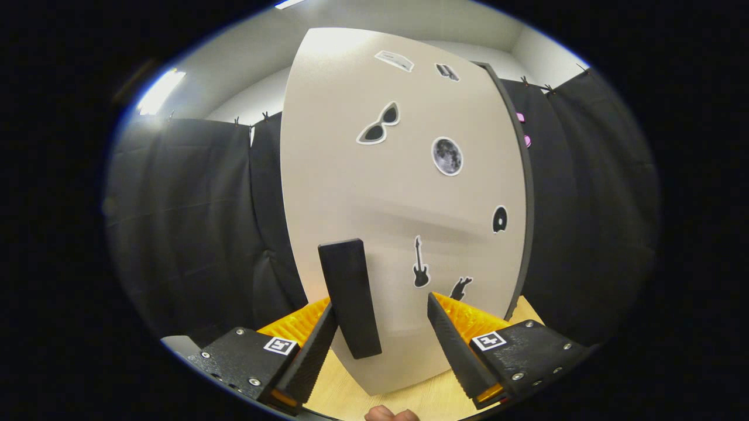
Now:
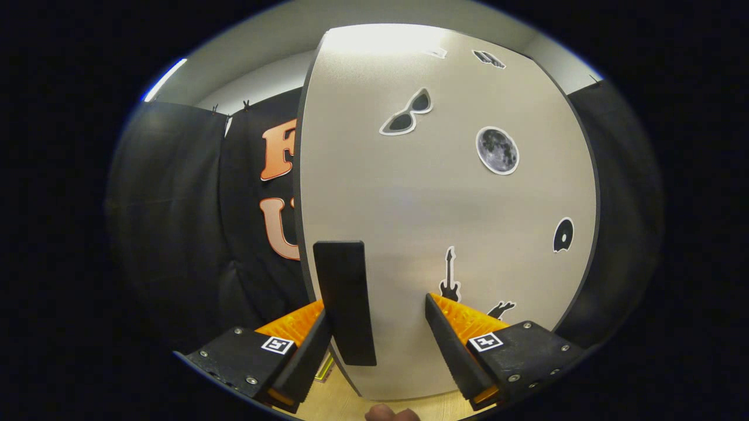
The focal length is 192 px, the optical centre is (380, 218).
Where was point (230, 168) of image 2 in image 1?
[259, 171]
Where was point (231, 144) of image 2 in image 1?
[257, 152]
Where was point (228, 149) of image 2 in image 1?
[255, 156]
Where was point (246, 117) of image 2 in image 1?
[267, 127]
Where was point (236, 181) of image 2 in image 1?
[265, 183]
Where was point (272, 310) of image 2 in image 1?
[300, 294]
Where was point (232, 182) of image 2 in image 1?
[262, 184]
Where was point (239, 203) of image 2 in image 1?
[269, 201]
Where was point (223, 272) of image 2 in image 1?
[257, 262]
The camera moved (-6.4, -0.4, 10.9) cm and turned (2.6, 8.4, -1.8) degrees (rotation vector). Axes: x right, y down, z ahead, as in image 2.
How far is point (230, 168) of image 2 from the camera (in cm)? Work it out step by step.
Match in image 1: (259, 171)
Lens distortion: too large to triangulate
Depth by eye: about 72.3 cm
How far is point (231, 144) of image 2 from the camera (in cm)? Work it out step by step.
Match in image 1: (257, 152)
Lens distortion: too large to triangulate
Depth by eye: about 71.8 cm
